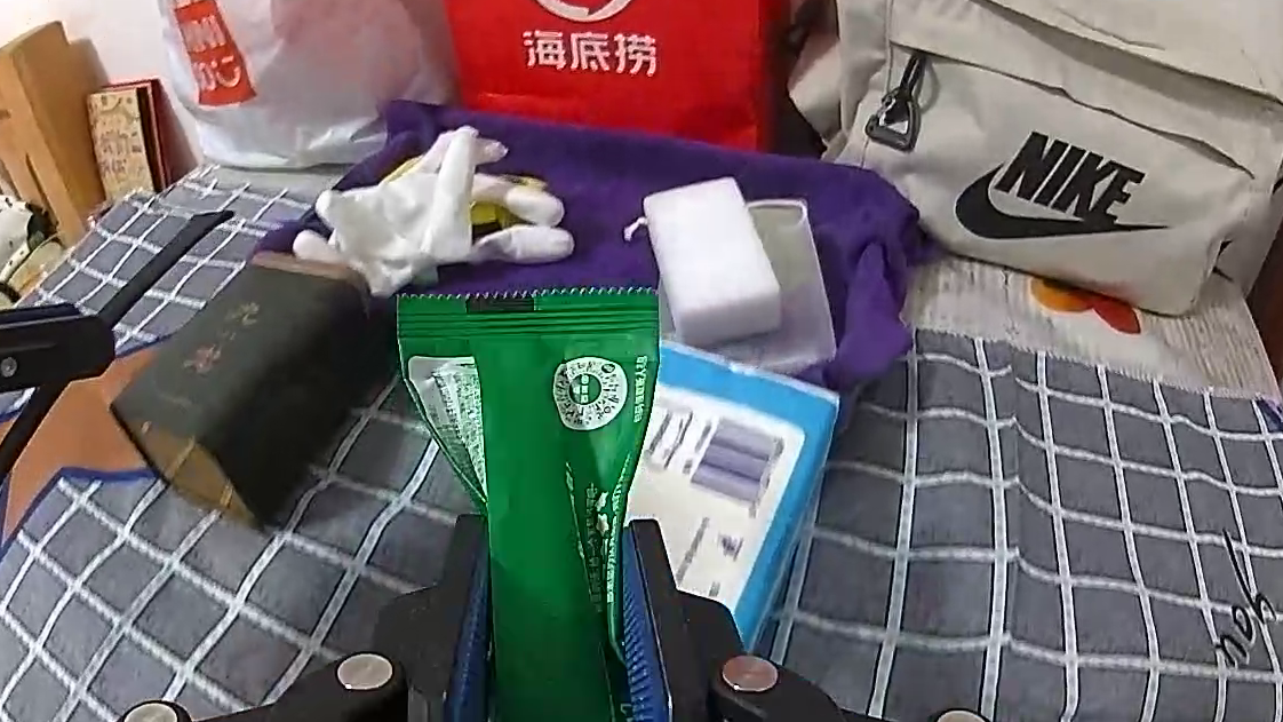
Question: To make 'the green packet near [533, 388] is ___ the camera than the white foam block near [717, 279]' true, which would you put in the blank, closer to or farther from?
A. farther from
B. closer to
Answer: B. closer to

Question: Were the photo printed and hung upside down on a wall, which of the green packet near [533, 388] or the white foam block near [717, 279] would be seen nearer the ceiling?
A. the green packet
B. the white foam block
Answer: A. the green packet

